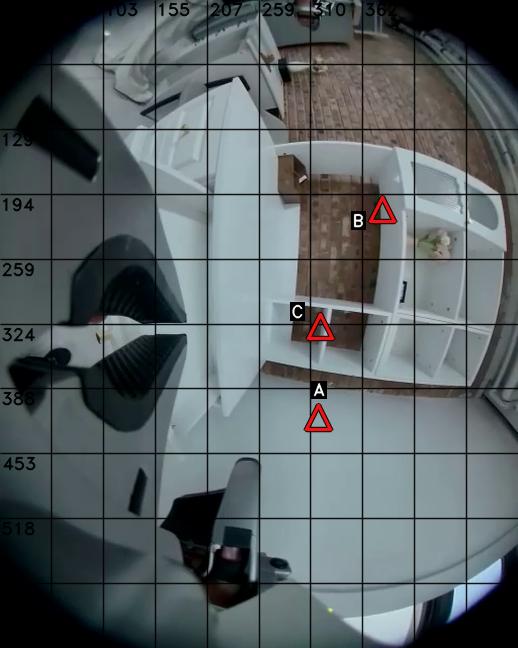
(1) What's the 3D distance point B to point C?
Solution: Estimated: 74.2 cm.
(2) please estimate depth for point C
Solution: Its depth is about 90.9 cm.
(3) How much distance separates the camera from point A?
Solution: Approximately 77.0 cm.
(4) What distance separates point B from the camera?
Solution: About 52.8 cm.
